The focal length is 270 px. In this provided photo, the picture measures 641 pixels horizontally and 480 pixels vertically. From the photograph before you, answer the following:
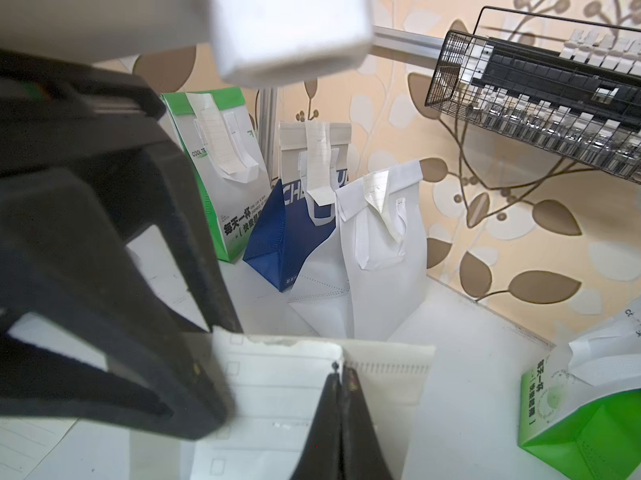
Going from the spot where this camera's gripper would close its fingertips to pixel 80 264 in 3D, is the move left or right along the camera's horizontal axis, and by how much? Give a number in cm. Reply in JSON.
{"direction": "left", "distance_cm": 6.6}

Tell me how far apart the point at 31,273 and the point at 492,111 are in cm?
44.2

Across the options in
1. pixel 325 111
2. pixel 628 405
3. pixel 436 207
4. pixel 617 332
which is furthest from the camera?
pixel 325 111

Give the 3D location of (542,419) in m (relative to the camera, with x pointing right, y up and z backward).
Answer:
(0.280, -0.212, -0.326)

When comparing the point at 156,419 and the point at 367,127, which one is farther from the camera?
the point at 367,127

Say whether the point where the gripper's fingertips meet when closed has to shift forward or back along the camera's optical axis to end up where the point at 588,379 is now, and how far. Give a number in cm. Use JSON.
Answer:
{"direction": "forward", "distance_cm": 19.1}

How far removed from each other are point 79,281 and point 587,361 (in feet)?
1.491

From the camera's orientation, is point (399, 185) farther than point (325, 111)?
No

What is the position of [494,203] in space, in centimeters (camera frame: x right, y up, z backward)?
(34.9, 6.9, -51.4)

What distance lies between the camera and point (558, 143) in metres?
0.316

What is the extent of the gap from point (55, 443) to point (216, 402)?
0.331 m

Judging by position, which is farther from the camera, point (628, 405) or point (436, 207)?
point (436, 207)

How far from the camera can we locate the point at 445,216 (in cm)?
57.9

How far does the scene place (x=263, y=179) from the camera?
590 mm

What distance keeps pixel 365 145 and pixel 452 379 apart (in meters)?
0.484

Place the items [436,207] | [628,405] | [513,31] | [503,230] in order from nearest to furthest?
[628,405], [513,31], [503,230], [436,207]

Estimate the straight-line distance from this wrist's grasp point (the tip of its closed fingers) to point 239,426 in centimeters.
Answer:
4.2

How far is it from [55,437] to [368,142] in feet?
2.143

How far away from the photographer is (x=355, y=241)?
14.02 inches

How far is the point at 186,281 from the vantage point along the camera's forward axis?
12.1cm

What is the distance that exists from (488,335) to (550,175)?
11.55 inches

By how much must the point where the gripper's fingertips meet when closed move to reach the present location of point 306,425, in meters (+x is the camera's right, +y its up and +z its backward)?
(-0.012, -0.015, -0.006)

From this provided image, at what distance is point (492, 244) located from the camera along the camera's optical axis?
54.0cm

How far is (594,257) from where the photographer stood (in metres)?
0.448

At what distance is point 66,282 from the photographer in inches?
2.66

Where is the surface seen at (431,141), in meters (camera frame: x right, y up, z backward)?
(0.235, 0.193, -0.550)

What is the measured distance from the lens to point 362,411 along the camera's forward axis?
75 millimetres
